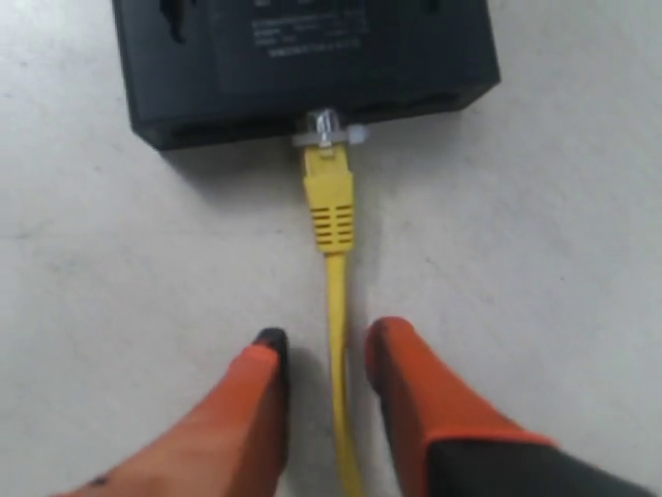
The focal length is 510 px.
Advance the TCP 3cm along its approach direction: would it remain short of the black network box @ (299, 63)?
nope
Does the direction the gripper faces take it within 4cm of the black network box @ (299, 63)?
nope
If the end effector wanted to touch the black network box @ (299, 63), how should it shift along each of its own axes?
0.8cm to the left / 6.8cm up / 1.3cm forward
